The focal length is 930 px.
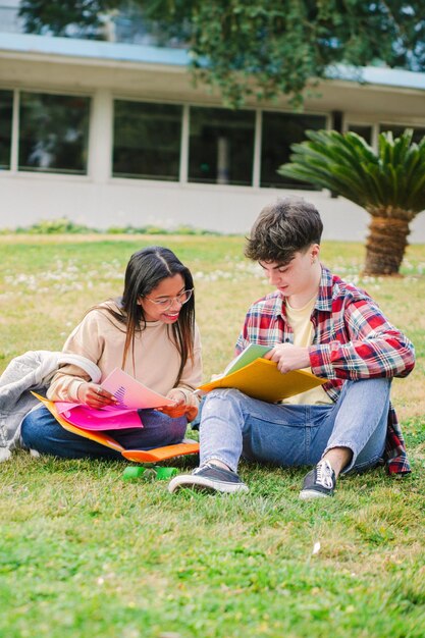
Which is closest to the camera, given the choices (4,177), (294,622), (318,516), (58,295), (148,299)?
(294,622)

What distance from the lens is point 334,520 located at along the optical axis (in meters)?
3.39

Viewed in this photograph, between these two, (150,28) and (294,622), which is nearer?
(294,622)

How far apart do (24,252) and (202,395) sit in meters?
8.23

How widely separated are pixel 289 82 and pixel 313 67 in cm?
45

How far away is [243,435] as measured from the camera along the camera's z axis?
4.07m

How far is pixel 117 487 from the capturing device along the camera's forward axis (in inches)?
146

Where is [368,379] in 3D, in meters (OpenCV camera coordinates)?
(0.64, 0.25, 3.84)

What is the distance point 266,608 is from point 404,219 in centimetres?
884

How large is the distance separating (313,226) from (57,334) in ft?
13.4

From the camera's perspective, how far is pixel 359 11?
675 inches

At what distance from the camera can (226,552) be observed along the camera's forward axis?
2.93 m

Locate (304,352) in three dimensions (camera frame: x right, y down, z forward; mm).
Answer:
(381, 138, 3863)

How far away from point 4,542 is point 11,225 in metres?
14.1

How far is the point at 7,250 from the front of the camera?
12375 millimetres

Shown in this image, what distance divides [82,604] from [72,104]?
1569 cm

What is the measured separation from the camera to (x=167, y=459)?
4293 millimetres

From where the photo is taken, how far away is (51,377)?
4305mm

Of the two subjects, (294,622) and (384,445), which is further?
(384,445)

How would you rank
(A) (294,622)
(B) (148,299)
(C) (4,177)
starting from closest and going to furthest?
(A) (294,622) < (B) (148,299) < (C) (4,177)

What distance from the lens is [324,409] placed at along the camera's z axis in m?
4.11

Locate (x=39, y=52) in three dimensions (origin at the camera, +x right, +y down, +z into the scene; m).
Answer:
(-2.90, -4.47, 15.58)
